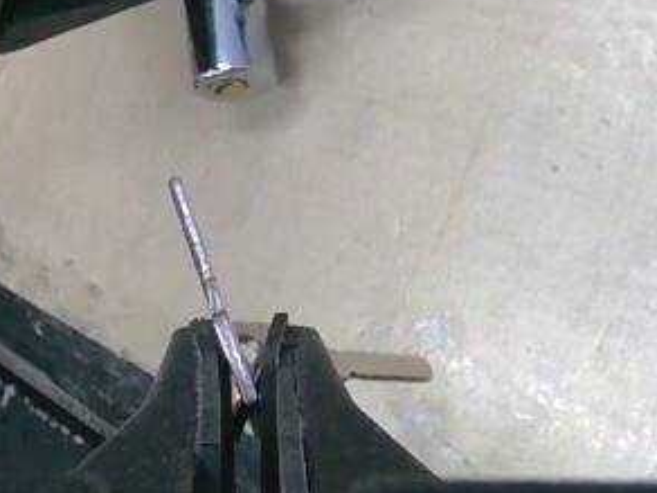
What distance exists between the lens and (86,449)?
1.223 ft

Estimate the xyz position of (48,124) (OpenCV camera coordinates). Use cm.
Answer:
(-11.4, -4.9, 38.7)

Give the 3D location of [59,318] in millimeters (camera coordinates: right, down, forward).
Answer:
(-107, 28, 386)

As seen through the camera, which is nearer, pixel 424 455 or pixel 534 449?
pixel 534 449

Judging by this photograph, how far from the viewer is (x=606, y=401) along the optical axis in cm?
23.3

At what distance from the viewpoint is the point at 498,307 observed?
9.88 inches

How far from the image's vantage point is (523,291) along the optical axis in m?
0.246

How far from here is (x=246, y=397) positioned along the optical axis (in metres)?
0.110

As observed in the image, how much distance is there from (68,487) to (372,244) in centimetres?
24.3

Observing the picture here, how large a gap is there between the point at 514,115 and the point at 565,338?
5.5cm

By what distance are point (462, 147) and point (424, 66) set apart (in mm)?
25

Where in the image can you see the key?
(199, 253)

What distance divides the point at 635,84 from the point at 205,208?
0.496 ft

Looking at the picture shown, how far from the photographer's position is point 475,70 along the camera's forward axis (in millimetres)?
251

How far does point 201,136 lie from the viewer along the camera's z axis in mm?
324

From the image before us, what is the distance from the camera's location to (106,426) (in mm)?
369
